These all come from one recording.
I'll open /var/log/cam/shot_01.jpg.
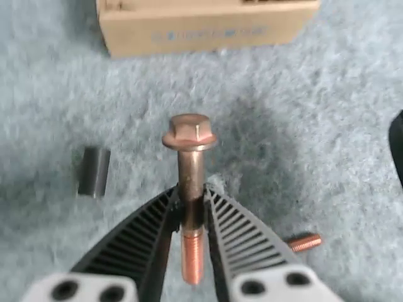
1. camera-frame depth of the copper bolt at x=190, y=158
The estimated depth of the copper bolt at x=190, y=158 from the camera is 114 millimetres.
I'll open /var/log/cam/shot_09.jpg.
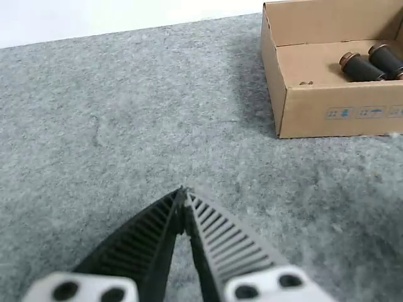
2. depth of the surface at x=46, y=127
The surface at x=46, y=127 is at a depth of 284 millimetres.
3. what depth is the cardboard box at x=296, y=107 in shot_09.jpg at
The z-distance from the camera to the cardboard box at x=296, y=107 in shot_09.jpg is 211 millimetres.
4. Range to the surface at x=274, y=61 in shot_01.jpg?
The surface at x=274, y=61 in shot_01.jpg sits 255 millimetres from the camera.
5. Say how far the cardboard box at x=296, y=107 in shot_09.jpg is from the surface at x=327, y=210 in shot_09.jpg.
The vector from the cardboard box at x=296, y=107 in shot_09.jpg to the surface at x=327, y=210 in shot_09.jpg has a length of 76 millimetres.
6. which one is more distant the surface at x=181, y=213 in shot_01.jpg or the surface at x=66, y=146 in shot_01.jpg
Of the surface at x=181, y=213 in shot_01.jpg and the surface at x=66, y=146 in shot_01.jpg, the more remote from the camera is the surface at x=66, y=146 in shot_01.jpg.
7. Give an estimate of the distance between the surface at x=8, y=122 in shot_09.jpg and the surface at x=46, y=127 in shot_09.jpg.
Taking depth into account, the surface at x=8, y=122 in shot_09.jpg and the surface at x=46, y=127 in shot_09.jpg are 48 millimetres apart.
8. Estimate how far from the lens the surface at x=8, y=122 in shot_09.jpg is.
The camera is separated from the surface at x=8, y=122 in shot_09.jpg by 296 millimetres.
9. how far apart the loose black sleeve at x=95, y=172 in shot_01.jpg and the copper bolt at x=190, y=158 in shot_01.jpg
The 3D distance between the loose black sleeve at x=95, y=172 in shot_01.jpg and the copper bolt at x=190, y=158 in shot_01.jpg comes to 131 millimetres.
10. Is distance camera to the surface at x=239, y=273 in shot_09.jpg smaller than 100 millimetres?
Yes
